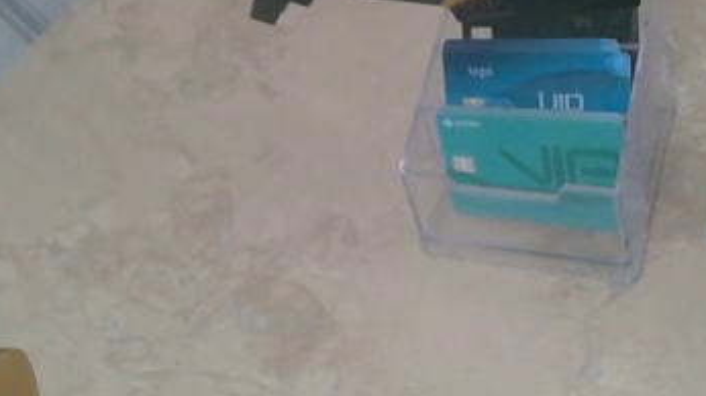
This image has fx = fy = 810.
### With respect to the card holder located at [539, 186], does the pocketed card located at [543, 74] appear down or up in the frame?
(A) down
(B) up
B

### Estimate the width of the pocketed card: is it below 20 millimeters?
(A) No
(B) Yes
A

